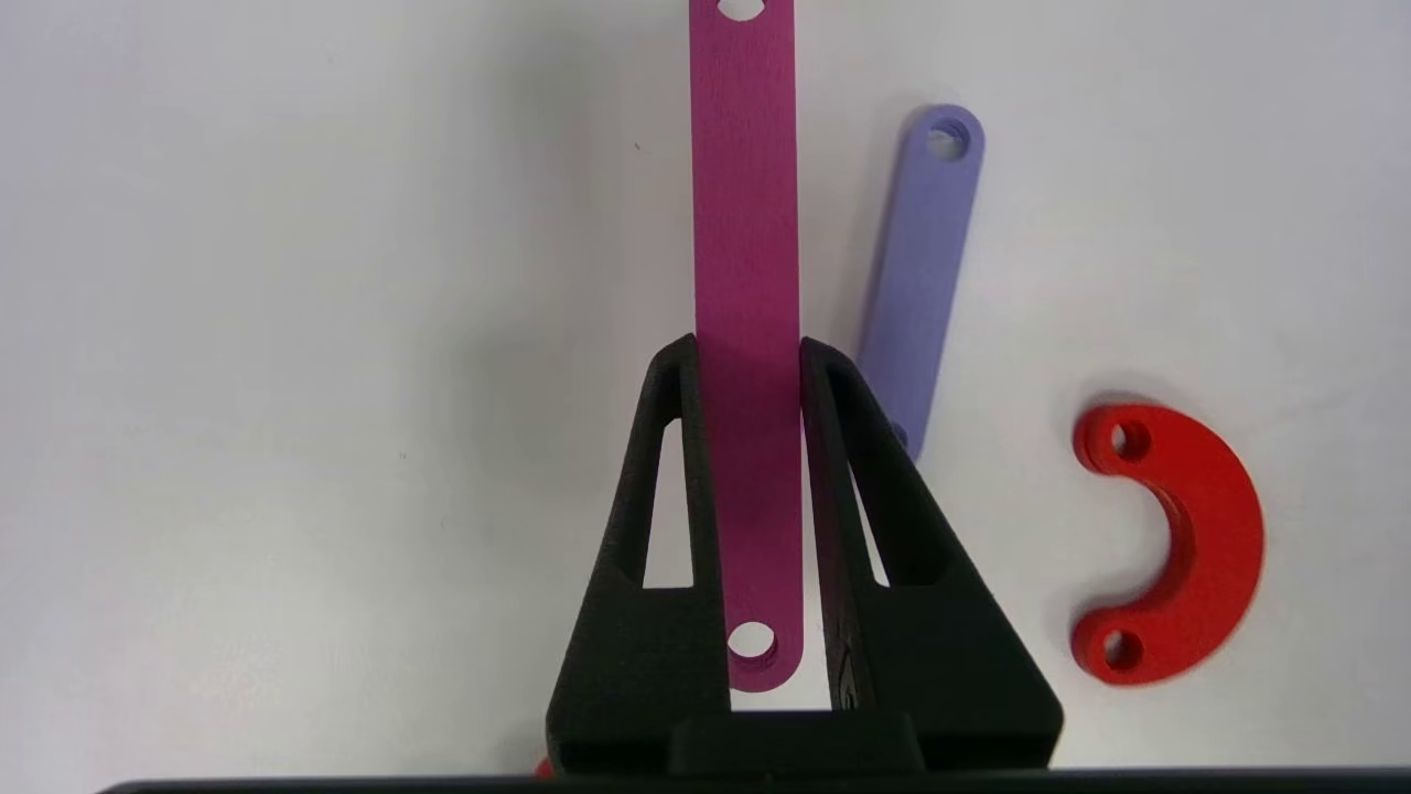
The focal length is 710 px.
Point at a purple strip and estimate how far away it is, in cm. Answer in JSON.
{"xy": [924, 264], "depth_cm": 16.3}
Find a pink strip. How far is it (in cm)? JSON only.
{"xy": [745, 221], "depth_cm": 11.5}
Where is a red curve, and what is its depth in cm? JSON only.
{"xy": [1196, 546], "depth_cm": 16.8}
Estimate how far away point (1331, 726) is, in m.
0.18
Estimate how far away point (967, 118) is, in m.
0.16
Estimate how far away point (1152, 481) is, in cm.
16.7
